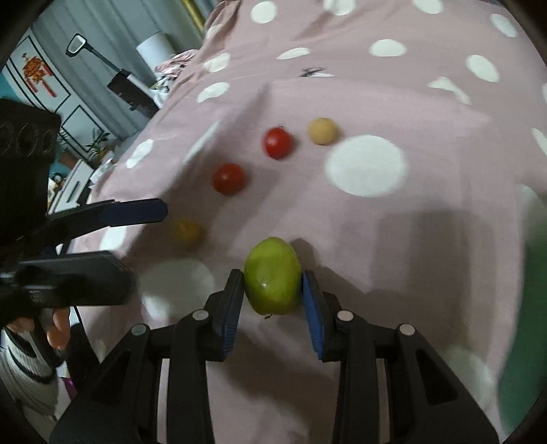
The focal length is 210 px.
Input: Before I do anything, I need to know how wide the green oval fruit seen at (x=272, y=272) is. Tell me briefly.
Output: 1.2 inches wide.
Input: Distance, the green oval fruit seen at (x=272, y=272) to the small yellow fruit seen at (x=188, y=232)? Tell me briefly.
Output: That's roughly 3.7 inches.
